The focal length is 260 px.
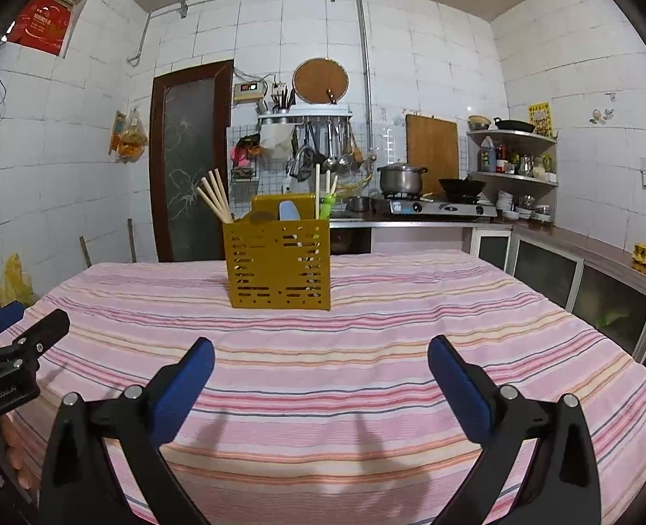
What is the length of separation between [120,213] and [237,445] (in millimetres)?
2006

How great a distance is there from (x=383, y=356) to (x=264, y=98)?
1.707 meters

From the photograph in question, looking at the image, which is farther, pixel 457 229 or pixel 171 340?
pixel 457 229

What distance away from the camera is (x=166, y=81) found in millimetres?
1310

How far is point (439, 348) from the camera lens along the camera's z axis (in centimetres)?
9.6

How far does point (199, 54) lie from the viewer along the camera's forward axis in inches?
50.09

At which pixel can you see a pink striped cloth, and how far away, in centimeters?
(361, 343), 28.5 centimeters

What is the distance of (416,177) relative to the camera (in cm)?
129.0

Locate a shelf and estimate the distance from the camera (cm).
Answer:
(513,161), 145.6 cm

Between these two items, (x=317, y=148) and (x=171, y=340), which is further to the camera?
(x=317, y=148)

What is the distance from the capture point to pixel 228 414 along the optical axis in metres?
0.182

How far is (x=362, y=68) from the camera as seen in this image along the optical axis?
1.429 meters

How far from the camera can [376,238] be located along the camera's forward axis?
47.59 inches

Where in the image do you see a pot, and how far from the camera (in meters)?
(403, 178), 1.286 meters

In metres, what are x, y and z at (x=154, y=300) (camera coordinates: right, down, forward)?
(-0.294, 0.067, 0.384)

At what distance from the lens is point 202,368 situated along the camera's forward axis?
91 mm

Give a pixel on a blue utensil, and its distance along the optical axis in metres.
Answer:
[289, 211], 0.405 metres

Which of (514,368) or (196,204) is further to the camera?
(196,204)

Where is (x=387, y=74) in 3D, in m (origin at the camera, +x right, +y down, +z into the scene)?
(0.464, -1.332, 1.450)

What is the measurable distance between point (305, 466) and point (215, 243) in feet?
5.836

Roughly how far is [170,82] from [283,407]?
6.973ft
